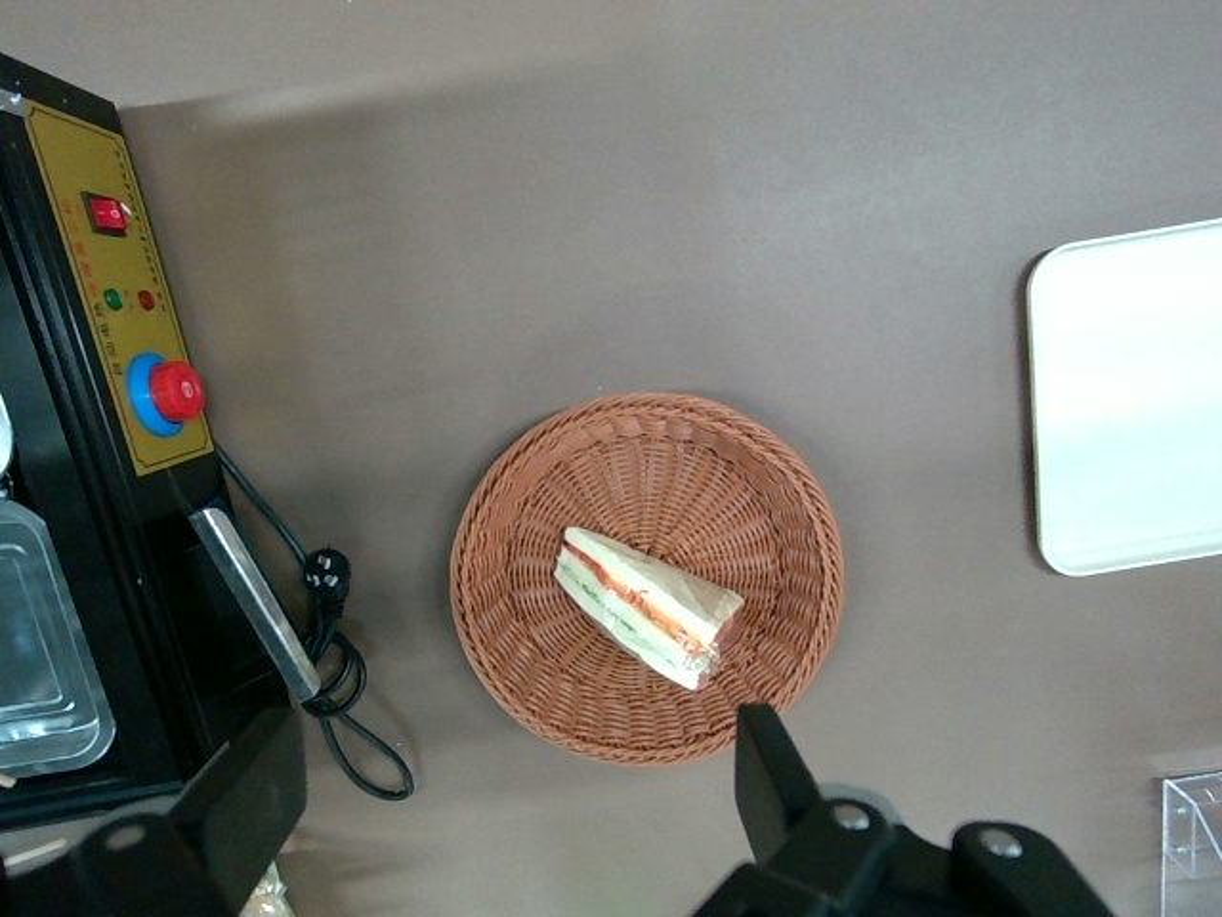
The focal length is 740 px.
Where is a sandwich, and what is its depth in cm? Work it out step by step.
Pixel: (644, 606)
Endpoints: (621, 643), (657, 559)
Span in the image = √((657 − 621)² + (643 − 559)²) = 91 px
Actual span ≈ 6.8 cm
Distance from the camera = focal length × actual span / span in the image = 740 × 6.8 / 91 = 55.3 cm
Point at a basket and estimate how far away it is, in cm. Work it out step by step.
Pixel: (573, 709)
Endpoints: (451, 579), (844, 579)
Span in the image = 844 − 451 = 393 px
Actual span ≈ 29.2 cm
Distance from the camera = focal length × actual span / span in the image = 740 × 29.2 / 393 = 55.0 cm
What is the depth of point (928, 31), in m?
0.527
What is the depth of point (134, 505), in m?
0.463
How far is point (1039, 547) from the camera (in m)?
0.605
